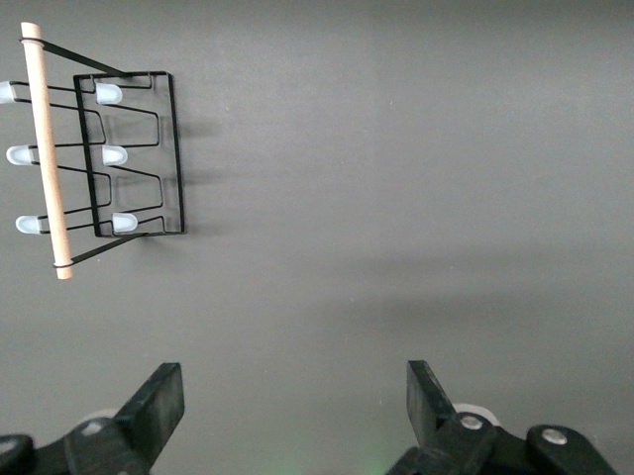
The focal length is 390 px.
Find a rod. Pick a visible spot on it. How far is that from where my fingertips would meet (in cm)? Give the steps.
Where the fingertips would meet: at (295, 386), depth ≈ 16.4 cm
Rod: at (34, 51), depth ≈ 36.0 cm
Ahead = object depth - fingertip depth = 36.0 - 16.4 = 19.6 cm
Right of the fingertips ≈ -26.0 cm
Down from the fingertips ≈ -24.2 cm
Distance = √(ahead² + right² + down²) = √(19.6² + (-26.0)² + (-24.2)²) = 40.6 cm
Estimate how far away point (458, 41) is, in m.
0.515
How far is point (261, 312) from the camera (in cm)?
59.0
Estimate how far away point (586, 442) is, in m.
0.097
